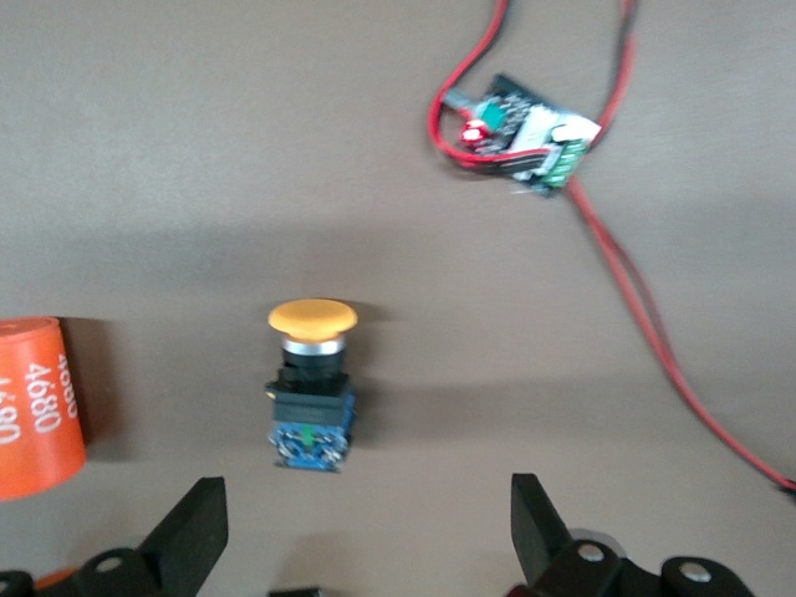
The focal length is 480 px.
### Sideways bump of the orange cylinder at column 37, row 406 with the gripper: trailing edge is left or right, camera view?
Right.

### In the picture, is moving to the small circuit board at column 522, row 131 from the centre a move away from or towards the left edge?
Away from.

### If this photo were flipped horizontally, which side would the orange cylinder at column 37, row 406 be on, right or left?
Right.

